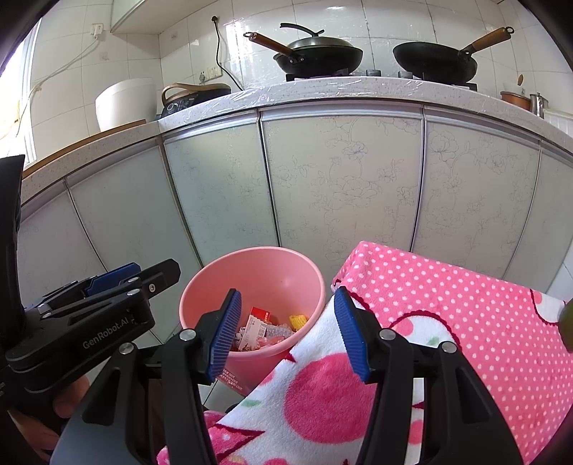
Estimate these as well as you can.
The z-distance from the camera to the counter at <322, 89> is 0.39 metres.
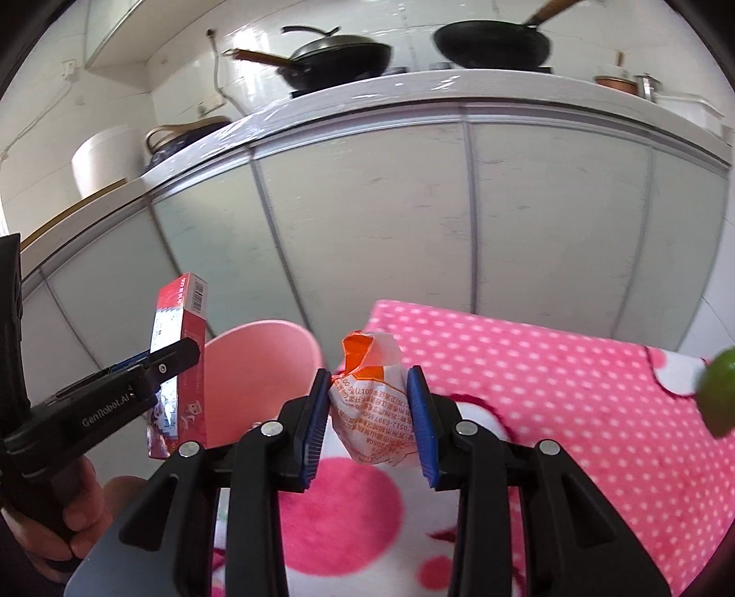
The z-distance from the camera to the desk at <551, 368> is 0.23 metres.
